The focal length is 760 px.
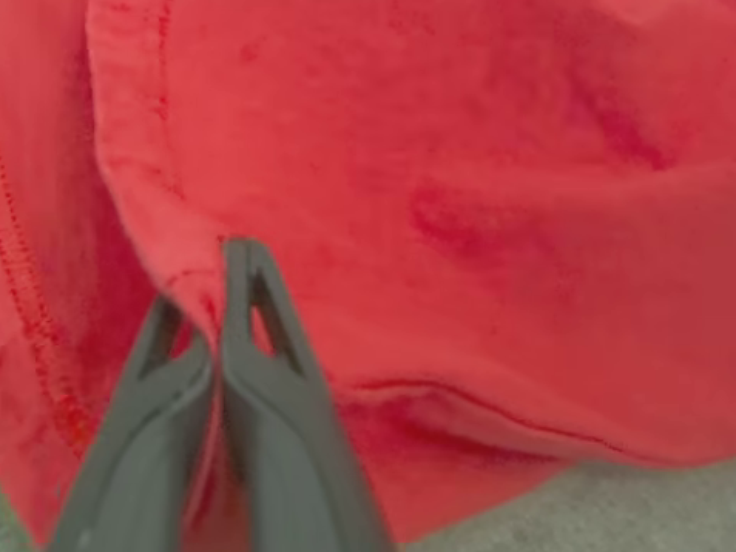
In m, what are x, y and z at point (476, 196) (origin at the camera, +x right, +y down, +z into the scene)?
(0.023, -0.018, 0.173)

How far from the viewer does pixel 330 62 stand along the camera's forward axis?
169 mm

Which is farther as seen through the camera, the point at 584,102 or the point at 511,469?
the point at 584,102

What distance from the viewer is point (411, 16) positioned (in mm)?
174

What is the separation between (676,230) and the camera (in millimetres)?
176

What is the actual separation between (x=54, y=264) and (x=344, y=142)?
2.74 inches

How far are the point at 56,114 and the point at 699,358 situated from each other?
0.151 metres

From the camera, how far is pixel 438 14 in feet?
0.578

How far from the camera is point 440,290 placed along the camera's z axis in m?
0.166

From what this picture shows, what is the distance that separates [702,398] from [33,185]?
5.93 inches

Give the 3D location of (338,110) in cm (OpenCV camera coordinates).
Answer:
(-0.7, -3.8, 16.9)

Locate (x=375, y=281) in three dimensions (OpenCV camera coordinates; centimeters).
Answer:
(0.1, 0.1, 16.0)

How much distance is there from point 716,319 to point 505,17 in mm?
82

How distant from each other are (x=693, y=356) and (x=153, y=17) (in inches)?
5.38

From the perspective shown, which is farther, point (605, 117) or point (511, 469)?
point (605, 117)

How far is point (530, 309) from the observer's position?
0.170 metres

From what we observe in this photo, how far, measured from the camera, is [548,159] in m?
0.186

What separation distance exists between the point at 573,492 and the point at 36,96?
0.145m

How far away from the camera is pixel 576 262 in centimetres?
17.2

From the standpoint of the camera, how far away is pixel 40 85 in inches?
6.33
